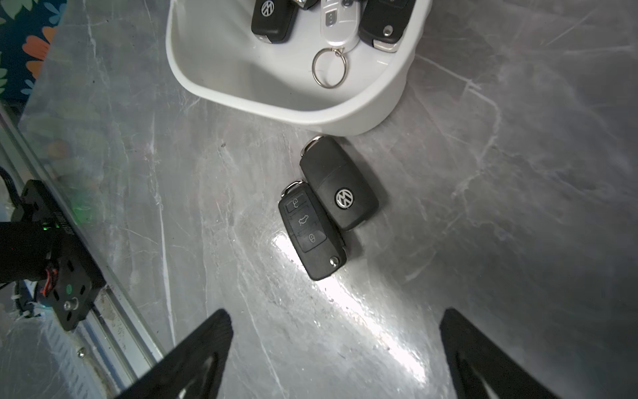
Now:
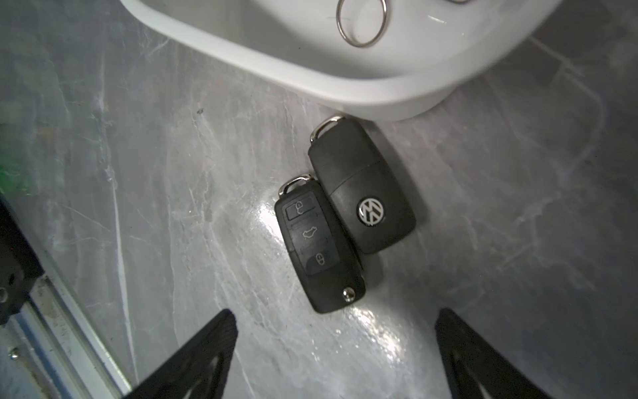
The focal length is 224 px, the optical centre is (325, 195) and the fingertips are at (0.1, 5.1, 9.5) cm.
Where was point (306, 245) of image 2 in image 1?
[301, 229]
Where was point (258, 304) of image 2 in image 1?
[271, 286]
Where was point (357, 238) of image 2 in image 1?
[336, 219]
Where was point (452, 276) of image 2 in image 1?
[411, 243]
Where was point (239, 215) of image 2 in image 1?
[254, 218]
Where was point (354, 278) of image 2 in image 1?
[337, 250]
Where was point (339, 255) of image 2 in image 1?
[325, 233]
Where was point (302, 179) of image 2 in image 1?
[297, 183]
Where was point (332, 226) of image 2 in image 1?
[319, 213]
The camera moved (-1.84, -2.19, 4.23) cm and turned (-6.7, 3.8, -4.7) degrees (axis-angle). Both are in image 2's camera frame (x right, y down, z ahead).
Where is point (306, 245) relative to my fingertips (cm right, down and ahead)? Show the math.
Match in image 1: (301, 229)
Lens distortion: small
Without the rotation = (301, 229) rotated by (6.7, -3.8, 4.7) degrees = (285, 200)
Shift in y = 200 - 245 = -45 px
Pixels from centre = 200 - 195 = 5 px
Depth = (focal length * move down - pixels from centre * move ahead) / shift = (224 * (-2.19) - 5 * 4.23) / (-45) = (-490.56 - 21.15) / (-45) = -511.71 / (-45) = 11.4 cm
Right of the camera = (x - centre x) * depth / focal length = (306 - 325) * 11.4 / 224 = -1.0 cm
Down from the camera = (y - centre y) * depth / focal length = (245 - 195) * 11.4 / 224 = 2.5 cm
Offset = (right, down, depth) - fingertips = (-1.0, 2.5, 11.4) - (0.1, 5.1, 9.5) = (-1.1, -2.6, 1.9) cm
If I closed now, would that point be between the fingertips? no
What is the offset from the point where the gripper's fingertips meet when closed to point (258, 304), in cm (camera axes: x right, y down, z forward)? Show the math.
Match in image 1: (271, 286)
Lens distortion: small
Without the rotation = (271, 286) rotated by (6.7, -3.8, 4.7) degrees = (251, 253)
Shift in y = 253 - 304 = -51 px
Pixels from centre = 253 - 195 = 58 px
Depth = (focal length * move down - pixels from centre * move ahead) / shift = (224 * (-2.19) - 58 * 4.23) / (-51) = (-490.56 - 245.34) / (-51) = -735.9 / (-51) = 14.4 cm
Right of the camera ~ -4.3 cm
Down from the camera ~ 6.6 cm
Offset = (right, down, depth) - fingertips = (-4.3, 6.6, 14.4) - (0.1, 5.1, 9.5) = (-4.4, 1.5, 4.9) cm
If I closed now, would that point be between the fingertips? no
